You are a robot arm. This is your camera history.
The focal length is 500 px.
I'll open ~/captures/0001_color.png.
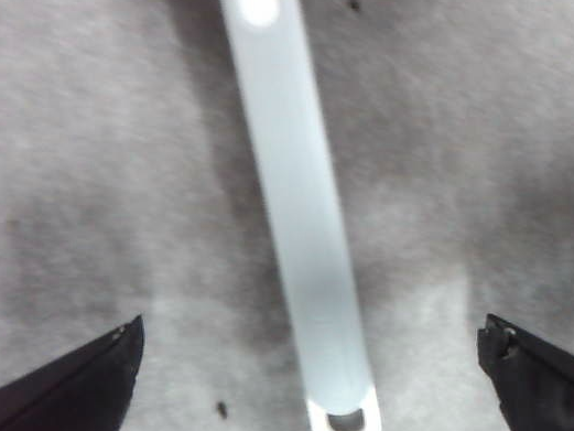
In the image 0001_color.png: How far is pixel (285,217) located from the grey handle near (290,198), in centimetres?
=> 0.5 cm
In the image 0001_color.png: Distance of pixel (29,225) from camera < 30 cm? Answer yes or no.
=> yes
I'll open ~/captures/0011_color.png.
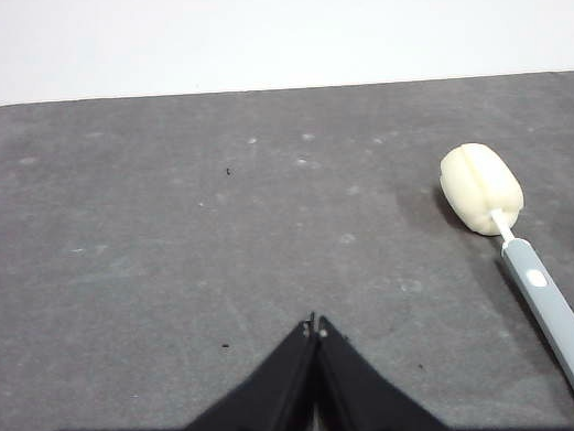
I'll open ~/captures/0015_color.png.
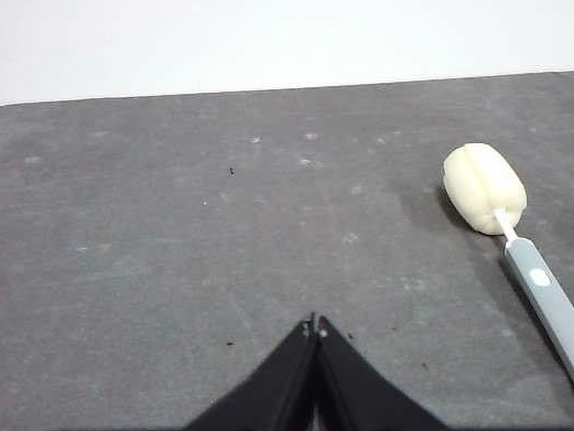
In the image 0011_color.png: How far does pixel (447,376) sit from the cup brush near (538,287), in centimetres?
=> 8.5 cm
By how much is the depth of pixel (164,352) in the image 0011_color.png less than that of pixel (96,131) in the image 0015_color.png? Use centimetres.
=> 31.8 cm
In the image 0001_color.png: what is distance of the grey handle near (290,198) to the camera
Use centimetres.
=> 13.1 cm
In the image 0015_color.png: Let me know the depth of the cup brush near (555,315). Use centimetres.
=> 28.0 cm
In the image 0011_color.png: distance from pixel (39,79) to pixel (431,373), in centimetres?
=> 63.8 cm
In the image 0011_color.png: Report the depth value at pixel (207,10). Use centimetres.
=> 65.8 cm
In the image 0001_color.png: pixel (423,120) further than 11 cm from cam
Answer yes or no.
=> yes
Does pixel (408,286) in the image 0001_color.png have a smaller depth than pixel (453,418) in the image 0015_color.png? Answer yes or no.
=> yes
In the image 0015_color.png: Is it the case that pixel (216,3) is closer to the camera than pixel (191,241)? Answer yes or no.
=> no
